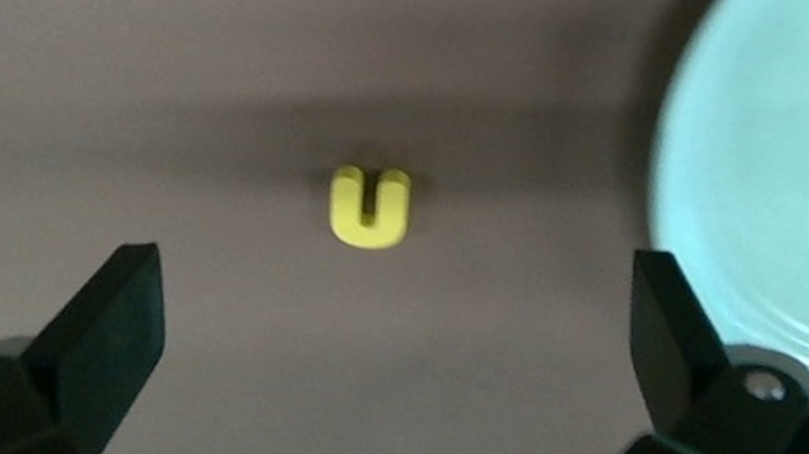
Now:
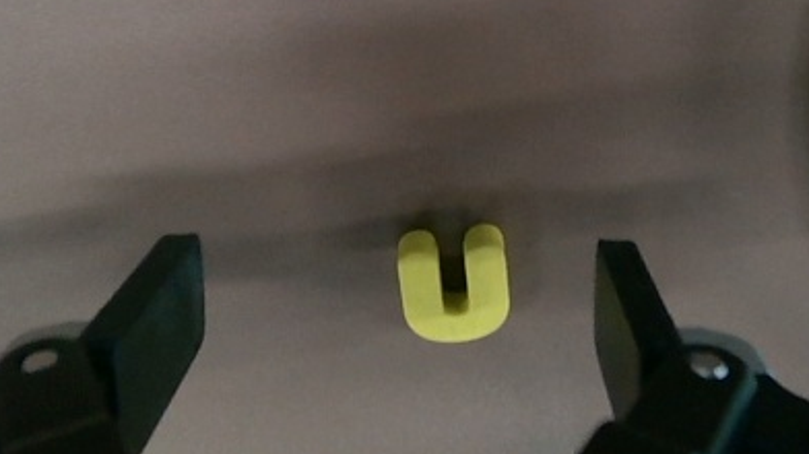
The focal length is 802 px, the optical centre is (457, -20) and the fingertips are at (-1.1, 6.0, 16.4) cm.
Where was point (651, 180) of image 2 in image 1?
[515, 151]
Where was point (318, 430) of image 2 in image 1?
[255, 296]
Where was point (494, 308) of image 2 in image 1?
[394, 228]
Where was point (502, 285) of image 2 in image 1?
[403, 212]
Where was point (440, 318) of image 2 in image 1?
[355, 228]
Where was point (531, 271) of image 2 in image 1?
[425, 206]
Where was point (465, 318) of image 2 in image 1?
[372, 231]
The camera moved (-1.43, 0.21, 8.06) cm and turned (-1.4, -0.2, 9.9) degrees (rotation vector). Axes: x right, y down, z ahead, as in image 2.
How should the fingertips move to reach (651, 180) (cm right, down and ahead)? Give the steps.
Same point in image 1: (515, 151)
Lens distortion: small
With the camera's turn undone = (515, 151) rotated by (1.4, 0.2, -9.9) degrees = (544, 118)
Parallax in x = 544 - 651 = -107 px
Pixels from centre = 544 - 457 = 87 px
Depth = (focal length × move right - pixels from centre × move ahead) / parallax = (802 × (-1.43) - 87 × 8.06) / (-107) = (-1146.86 - 701.22) / (-107) = -1848.08 / (-107) = 17.3 cm
Right of the camera = (x - centre x) × depth / focal length = (651 - 457) × 17.3 / 802 = 4.2 cm
Down from the camera = (y - centre y) × depth / focal length = (180 - (-20)) × 17.3 / 802 = 4.3 cm
From the fingertips = (right, down, depth) - fingertips = (4.2, 4.3, 17.3) - (-1.1, 6.0, 16.4) = (5.3, -1.7, 0.9) cm
Would closing now pinch that exact spot? no
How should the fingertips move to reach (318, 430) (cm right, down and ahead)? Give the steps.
Same point in image 1: (255, 296)
Lens distortion: small
With the camera's turn undone = (255, 296) rotated by (1.4, 0.2, -9.9) degrees = (315, 303)
Parallax in y = 303 - 430 = -127 px
Pixels from centre = 303 - (-20) = 323 px
Depth = (focal length × move down - pixels from centre × move ahead) / parallax = (802 × 0.21 - 323 × 8.06) / (-127) = (168.42 - 2603.38) / (-127) = -2434.96 / (-127) = 19.2 cm
Right of the camera = (x - centre x) × depth / focal length = (318 - 457) × 19.2 / 802 = -3.3 cm
Down from the camera = (y - centre y) × depth / focal length = (430 - (-20)) × 19.2 / 802 = 10.8 cm
From the fingertips = (right, down, depth) - fingertips = (-3.3, 10.8, 19.2) - (-1.1, 6.0, 16.4) = (-2.2, 4.8, 2.8) cm
Would closing now pinch that exact spot? no
